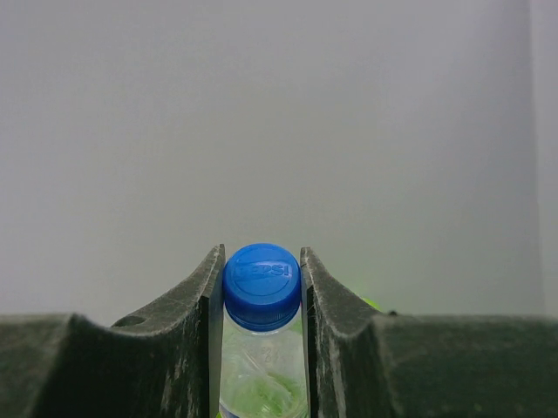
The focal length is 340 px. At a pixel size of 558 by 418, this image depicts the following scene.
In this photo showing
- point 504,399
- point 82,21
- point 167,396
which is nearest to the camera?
point 504,399

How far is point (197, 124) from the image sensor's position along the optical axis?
1.449 feet

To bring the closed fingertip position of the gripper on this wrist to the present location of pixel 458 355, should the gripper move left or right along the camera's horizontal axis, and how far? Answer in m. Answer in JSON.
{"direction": "right", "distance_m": 0.022}

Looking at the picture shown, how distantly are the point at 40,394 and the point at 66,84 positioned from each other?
1.591 feet

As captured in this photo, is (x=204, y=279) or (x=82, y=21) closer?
(x=204, y=279)

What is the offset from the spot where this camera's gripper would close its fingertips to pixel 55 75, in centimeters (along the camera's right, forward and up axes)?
(-27.0, 26.2, 18.6)

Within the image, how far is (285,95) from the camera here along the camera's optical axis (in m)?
0.441

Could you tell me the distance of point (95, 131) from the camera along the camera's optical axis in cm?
43.5

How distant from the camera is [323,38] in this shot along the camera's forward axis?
16.85 inches

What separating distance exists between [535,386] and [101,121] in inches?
19.35

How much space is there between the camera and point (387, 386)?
3.5 cm

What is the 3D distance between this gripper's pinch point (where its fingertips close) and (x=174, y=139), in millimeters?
343

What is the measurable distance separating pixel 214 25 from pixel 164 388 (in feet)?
1.447

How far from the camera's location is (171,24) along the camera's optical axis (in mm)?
408

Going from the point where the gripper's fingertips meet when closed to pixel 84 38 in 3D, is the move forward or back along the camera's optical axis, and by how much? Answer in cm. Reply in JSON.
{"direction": "forward", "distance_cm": 25.4}

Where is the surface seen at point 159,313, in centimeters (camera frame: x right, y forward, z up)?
(-2.9, 8.0, -2.4)

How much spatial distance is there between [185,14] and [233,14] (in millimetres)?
57

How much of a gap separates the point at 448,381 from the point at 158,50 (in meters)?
0.468

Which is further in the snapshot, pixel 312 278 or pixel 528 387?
pixel 312 278

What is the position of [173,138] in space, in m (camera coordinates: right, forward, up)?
(-0.142, 0.444, 0.095)

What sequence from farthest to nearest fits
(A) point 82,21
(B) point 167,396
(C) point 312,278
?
1. (A) point 82,21
2. (C) point 312,278
3. (B) point 167,396

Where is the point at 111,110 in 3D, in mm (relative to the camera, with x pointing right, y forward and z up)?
(-216, 428, 128)

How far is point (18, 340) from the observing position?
0.033 meters

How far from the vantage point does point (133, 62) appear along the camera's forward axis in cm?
41.4

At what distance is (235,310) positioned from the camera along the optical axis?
0.122m

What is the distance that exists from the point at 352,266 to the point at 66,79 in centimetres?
45.7
